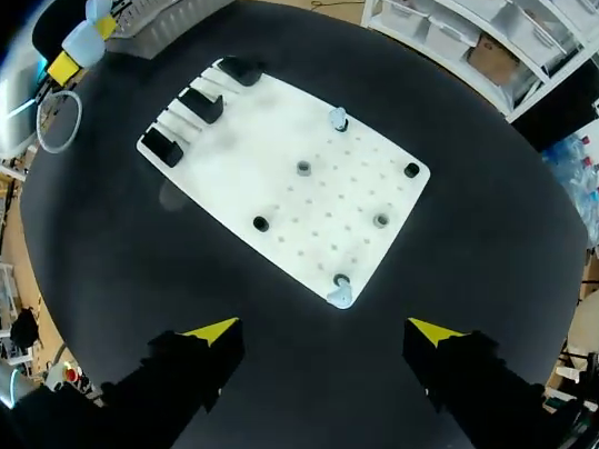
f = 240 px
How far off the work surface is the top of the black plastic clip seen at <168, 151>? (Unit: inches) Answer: Its top is 1.7 inches up.
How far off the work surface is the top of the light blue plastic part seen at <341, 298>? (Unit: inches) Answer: Its top is 1.5 inches up.
